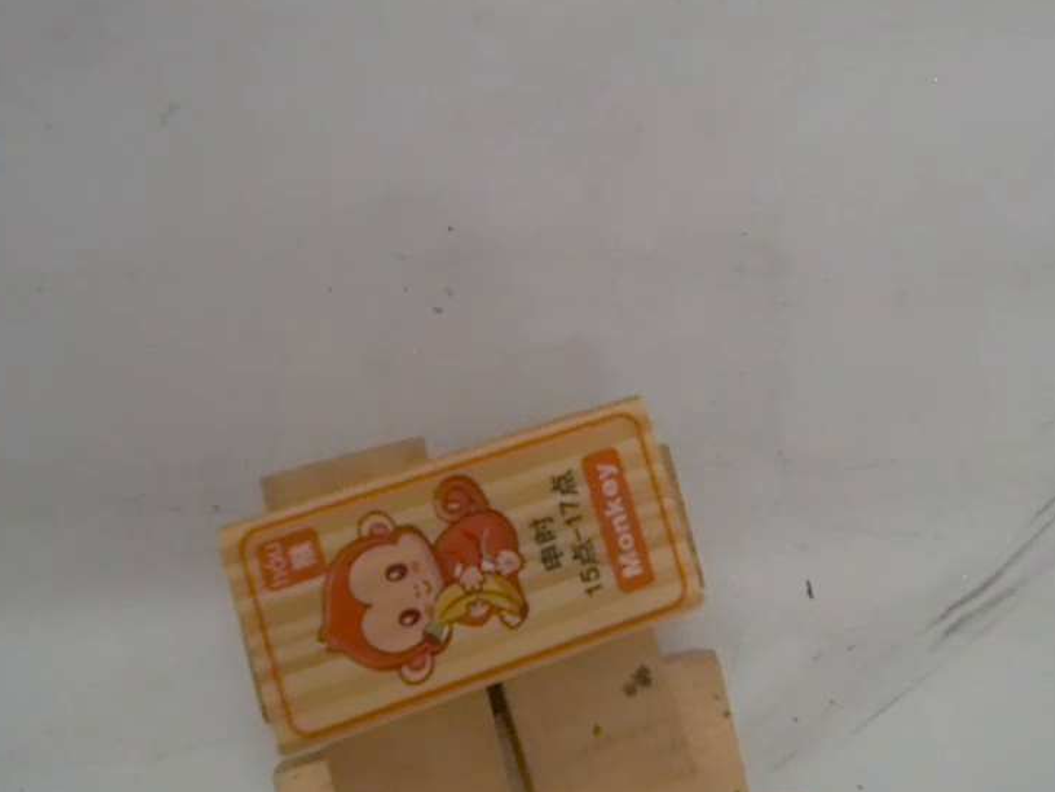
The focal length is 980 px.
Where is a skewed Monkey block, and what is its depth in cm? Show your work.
Location: (492, 561)
Endpoints: (246, 645), (677, 495)
Size in pixels = √((677 − 246)² + (645 − 495)²) = 456 px
Physical size ≈ 6.0 cm
Distance = focal length × physical size ÷ size in pixels = 980 × 6.0 ÷ 456 = 12.9 cm
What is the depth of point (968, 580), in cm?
20.6
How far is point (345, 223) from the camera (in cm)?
19.1
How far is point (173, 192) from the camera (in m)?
0.186
